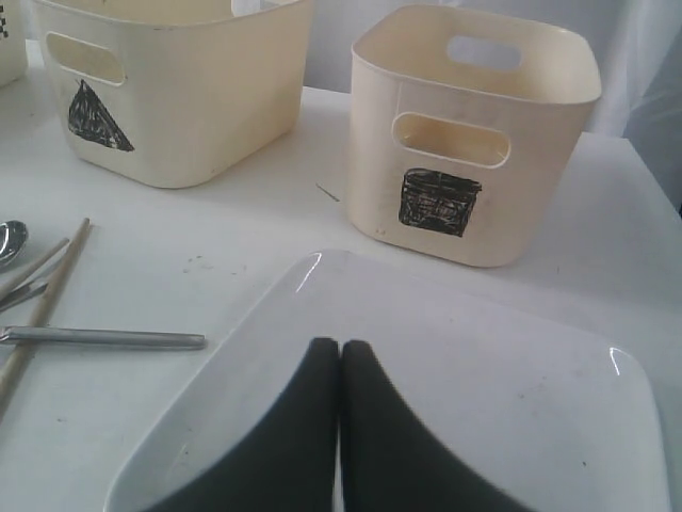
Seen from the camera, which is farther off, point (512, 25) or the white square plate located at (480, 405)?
point (512, 25)
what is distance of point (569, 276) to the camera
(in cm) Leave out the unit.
43
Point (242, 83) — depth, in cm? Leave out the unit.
47
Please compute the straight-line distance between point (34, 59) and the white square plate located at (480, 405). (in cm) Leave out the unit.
74
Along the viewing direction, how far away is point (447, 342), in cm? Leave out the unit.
35
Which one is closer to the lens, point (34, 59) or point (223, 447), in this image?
point (223, 447)
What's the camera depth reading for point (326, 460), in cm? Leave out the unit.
7
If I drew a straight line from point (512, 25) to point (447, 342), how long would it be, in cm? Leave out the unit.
35
